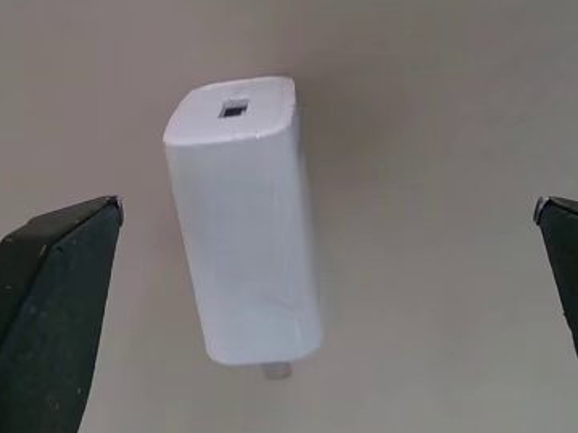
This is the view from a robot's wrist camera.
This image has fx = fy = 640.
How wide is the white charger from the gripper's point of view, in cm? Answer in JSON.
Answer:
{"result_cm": 2.2}
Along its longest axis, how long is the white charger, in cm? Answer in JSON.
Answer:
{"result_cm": 5.4}
